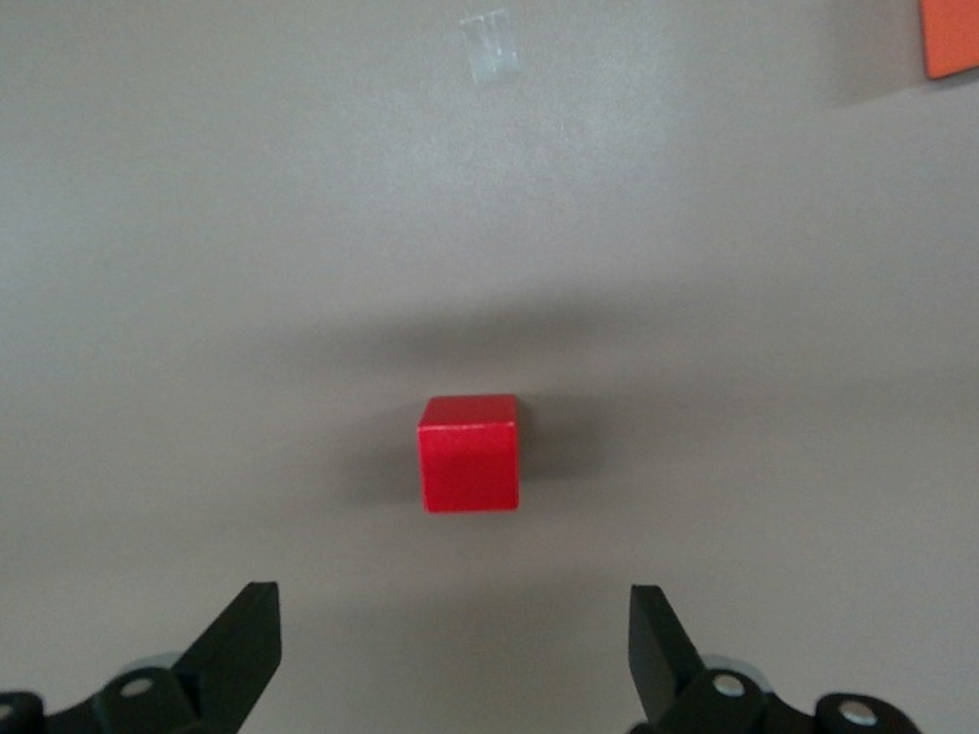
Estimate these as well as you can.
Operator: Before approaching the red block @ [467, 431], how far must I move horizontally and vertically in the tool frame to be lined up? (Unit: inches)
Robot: left 0.1 inches; up 0.9 inches
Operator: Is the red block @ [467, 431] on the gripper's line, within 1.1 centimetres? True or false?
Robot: false
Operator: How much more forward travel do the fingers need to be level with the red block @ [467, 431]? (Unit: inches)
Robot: 5.1 inches
